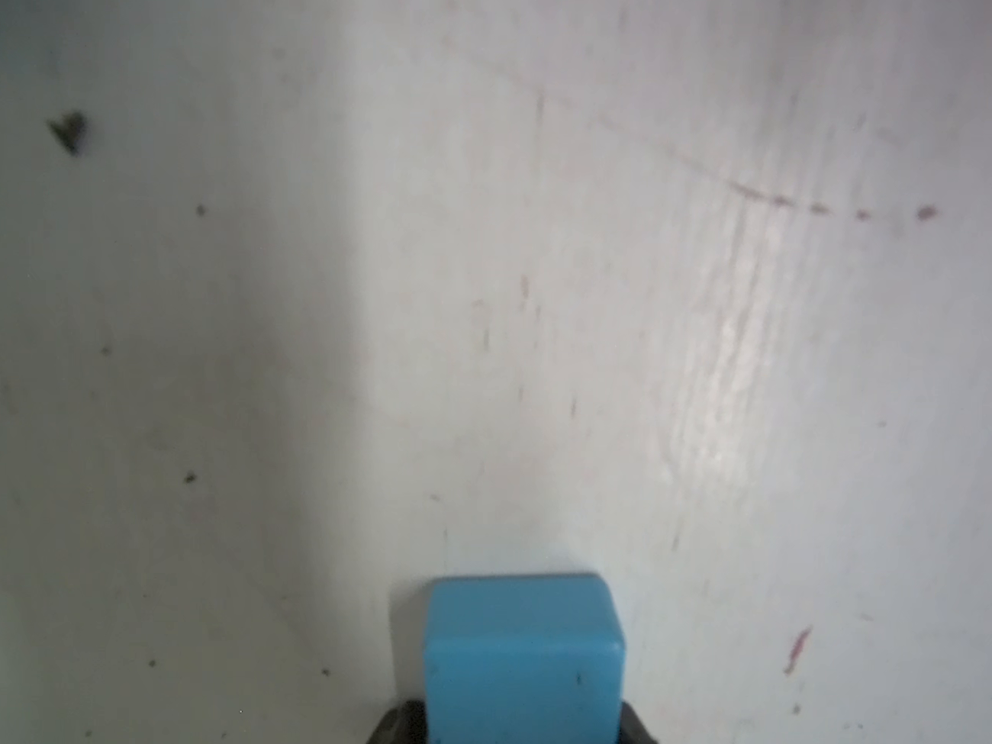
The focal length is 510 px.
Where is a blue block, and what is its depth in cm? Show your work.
Pixel: (522, 643)
Endpoints: (429, 739), (616, 739)
Size in pixels = 616 - 429 = 187 px
True size ~ 2.8 cm
Depth = focal length * true size / size in pixels = 510 * 2.8 / 187 = 7.6 cm
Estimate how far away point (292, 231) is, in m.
0.06
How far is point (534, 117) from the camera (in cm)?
6.0
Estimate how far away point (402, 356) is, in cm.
7.0
